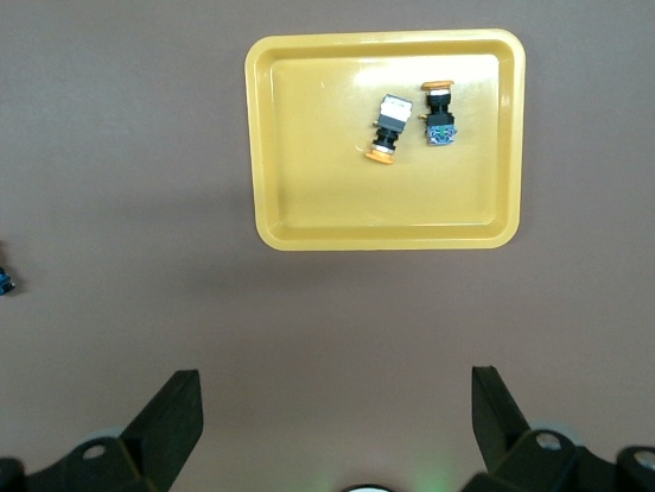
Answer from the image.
For the yellow tray, is its width over 0.2 m? Yes or no?
Yes.
The yellow tray — depth? A rough figure will do. Tell me briefly.
Maybe 0.58 m.
